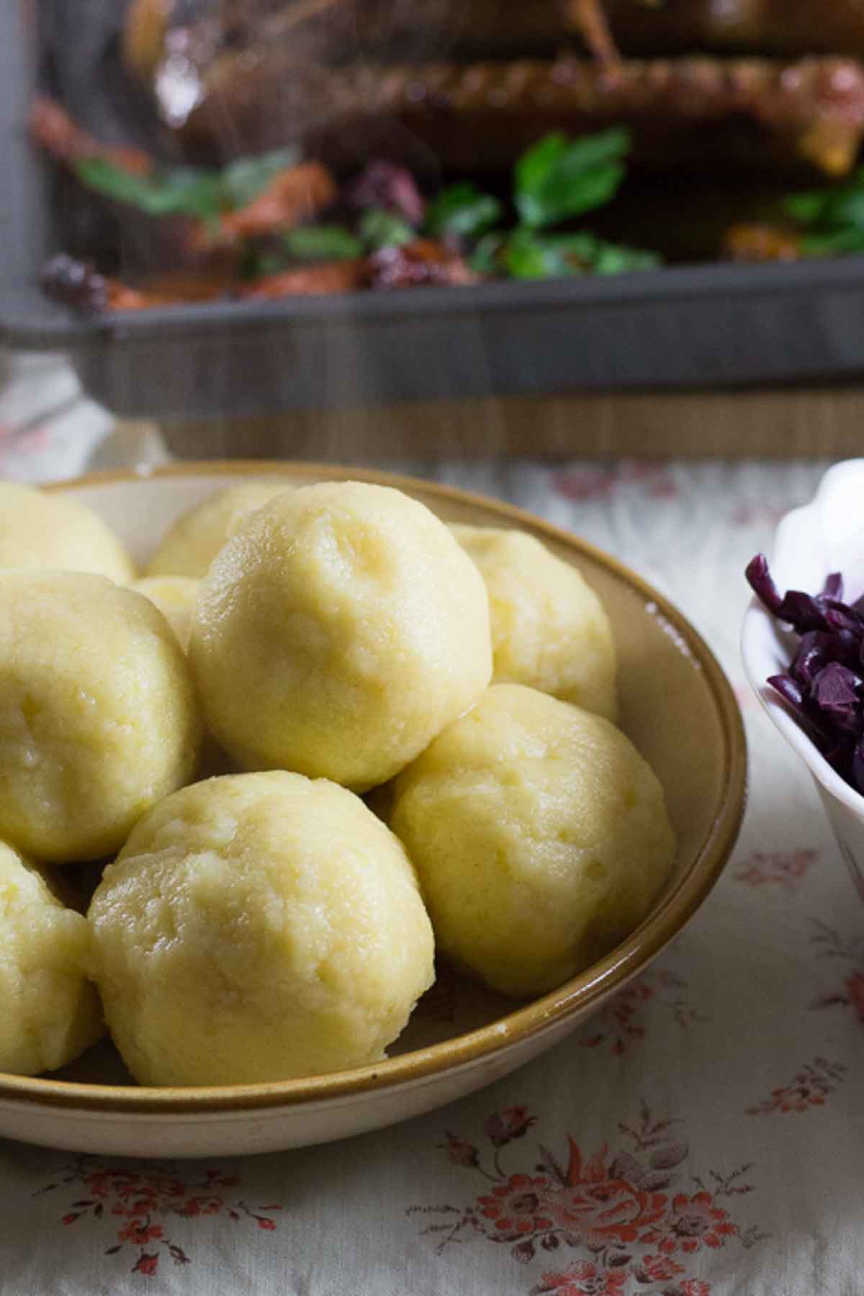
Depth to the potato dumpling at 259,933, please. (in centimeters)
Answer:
It's about 41 centimeters away.
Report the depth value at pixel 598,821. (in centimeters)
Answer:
It's 45 centimeters away.
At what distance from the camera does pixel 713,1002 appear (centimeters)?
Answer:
That's 48 centimeters.
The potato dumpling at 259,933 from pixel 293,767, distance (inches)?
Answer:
Estimated: 2 inches.
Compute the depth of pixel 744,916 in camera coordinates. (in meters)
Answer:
About 0.51 meters from the camera.
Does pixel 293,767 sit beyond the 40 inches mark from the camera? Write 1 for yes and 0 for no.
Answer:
0
